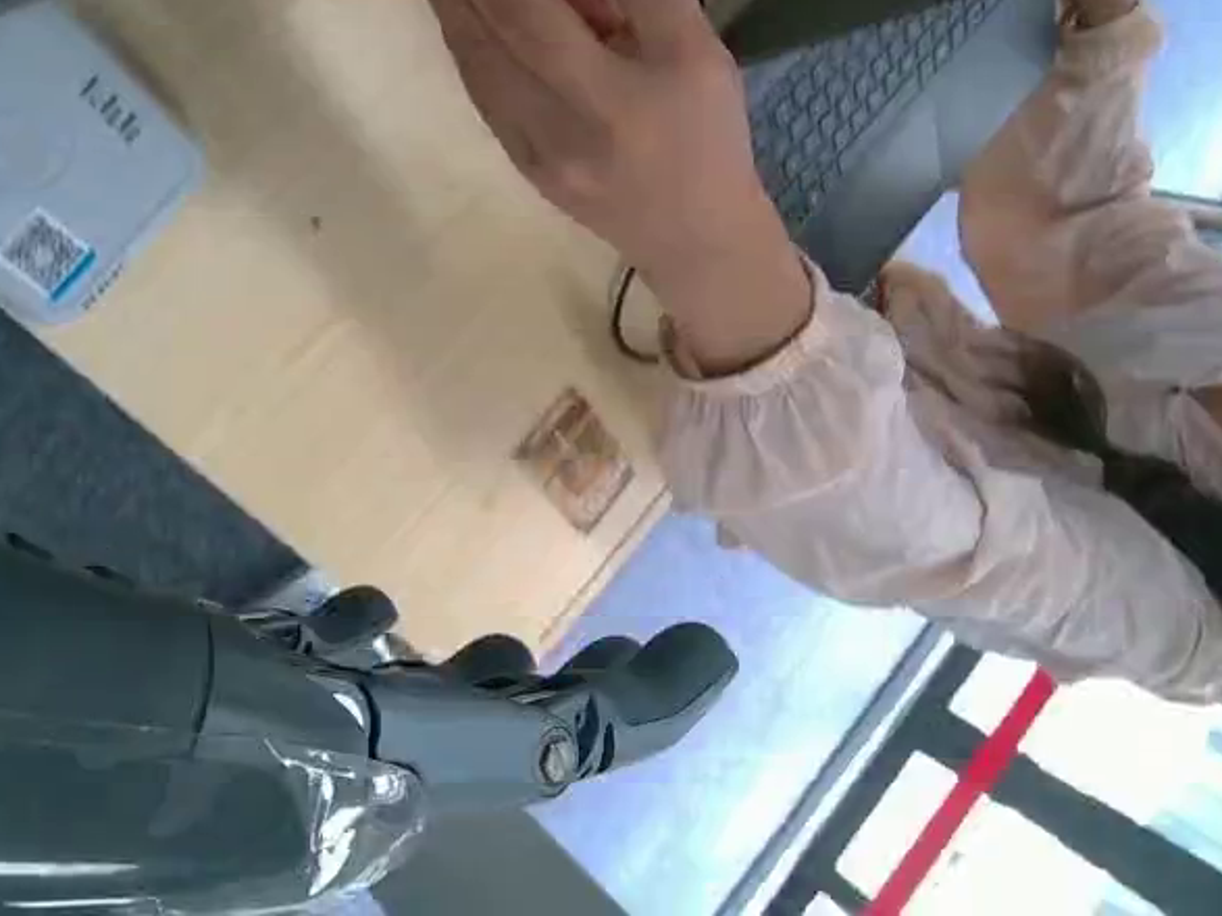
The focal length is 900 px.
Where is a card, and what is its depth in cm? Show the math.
Position in the image: (575, 459)
Endpoints: (542, 490), (611, 432)
Size in the image = sqrt((611 - 542)**2 + (490 - 432)**2) = 90 px
Physical size ~ 5.5 cm
Distance = focal length * physical size / size in the image = 900 * 5.5 / 90 = 55.0 cm
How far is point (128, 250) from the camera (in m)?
0.30
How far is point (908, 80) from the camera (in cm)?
55.8
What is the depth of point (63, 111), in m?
0.28
